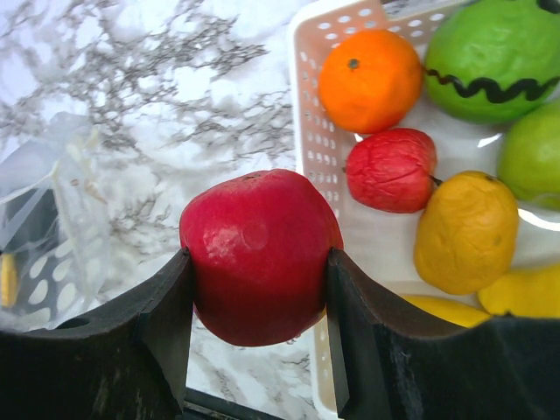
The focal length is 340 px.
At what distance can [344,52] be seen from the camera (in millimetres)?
240

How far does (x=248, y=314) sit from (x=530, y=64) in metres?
0.201

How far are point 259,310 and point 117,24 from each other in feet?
1.543

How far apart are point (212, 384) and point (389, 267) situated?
249 millimetres

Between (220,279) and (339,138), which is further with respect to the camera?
(339,138)

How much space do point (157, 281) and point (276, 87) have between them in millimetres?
282

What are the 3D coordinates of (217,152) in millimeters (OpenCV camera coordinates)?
(-72, -66, 376)

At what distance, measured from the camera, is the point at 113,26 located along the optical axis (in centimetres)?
44.4

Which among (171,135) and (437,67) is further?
(171,135)

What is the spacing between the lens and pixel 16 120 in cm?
55.1

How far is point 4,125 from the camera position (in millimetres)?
566

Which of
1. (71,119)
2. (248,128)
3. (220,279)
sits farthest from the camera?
(71,119)

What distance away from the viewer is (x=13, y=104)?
0.552 meters

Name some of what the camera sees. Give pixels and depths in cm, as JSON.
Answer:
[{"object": "white tray", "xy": [306, 113], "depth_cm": 25.3}, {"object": "dark-striped green ball", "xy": [490, 52], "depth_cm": 19.1}, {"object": "small wrinkled red fruit", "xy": [391, 169], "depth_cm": 23.5}, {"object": "round red fruit", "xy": [260, 254], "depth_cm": 12.1}]

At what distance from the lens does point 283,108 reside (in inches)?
13.38

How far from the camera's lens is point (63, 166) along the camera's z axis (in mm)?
498

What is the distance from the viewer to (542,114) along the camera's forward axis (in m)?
0.203

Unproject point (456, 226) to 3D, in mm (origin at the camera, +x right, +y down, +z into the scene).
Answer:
(108, 8, 211)
